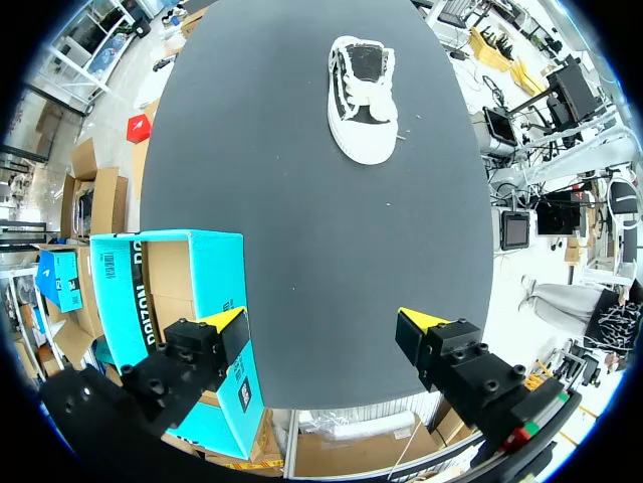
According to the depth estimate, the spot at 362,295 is 0.32 m from the camera.
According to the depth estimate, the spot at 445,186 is 0.32 m from the camera.
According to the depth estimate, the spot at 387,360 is 0.32 m from the camera.
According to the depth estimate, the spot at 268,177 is 0.31 m from the camera.
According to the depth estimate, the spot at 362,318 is 0.32 m from the camera.
